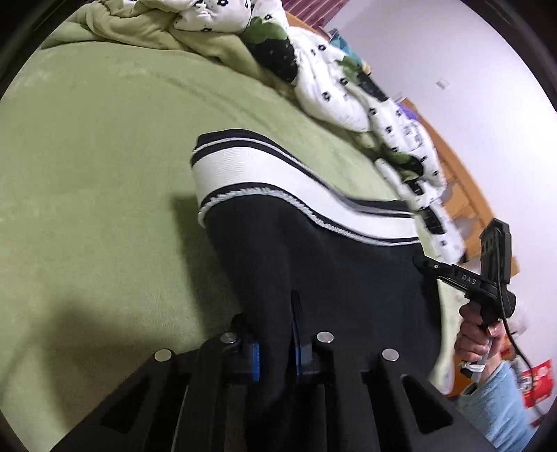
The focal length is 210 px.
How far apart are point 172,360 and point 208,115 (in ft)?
0.895

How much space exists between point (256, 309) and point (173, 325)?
5.3cm

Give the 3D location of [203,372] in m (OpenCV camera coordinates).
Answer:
(-0.024, 0.045, 0.060)

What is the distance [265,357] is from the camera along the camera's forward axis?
8.6cm

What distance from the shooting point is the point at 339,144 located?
20.37 inches

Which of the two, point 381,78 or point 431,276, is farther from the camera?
point 381,78

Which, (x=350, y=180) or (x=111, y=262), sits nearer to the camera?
(x=111, y=262)

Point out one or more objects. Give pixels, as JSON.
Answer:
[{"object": "white striped band", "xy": [261, 174]}, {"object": "green bed cover", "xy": [87, 174]}]

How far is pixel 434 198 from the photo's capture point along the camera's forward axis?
0.691 m

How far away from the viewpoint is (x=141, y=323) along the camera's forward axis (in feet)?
0.317

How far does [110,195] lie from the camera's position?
0.117 meters

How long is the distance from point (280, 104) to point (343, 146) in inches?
8.50

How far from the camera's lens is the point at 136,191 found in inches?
5.21

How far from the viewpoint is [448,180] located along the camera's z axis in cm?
92.4

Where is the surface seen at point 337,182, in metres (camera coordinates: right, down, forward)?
(0.110, -0.105, 0.357)

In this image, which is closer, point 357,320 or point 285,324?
point 285,324

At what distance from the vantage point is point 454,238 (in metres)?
0.777

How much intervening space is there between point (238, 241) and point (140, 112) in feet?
0.659
